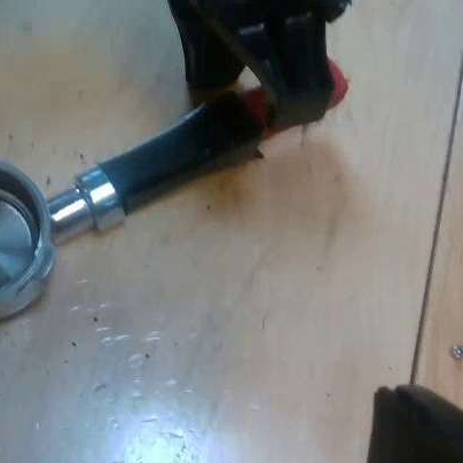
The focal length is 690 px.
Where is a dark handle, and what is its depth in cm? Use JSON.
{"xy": [219, 135], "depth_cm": 29.8}
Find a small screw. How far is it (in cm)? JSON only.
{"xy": [458, 351], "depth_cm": 29.9}
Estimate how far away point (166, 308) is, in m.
0.297
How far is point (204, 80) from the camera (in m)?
0.322
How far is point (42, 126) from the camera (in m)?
0.322
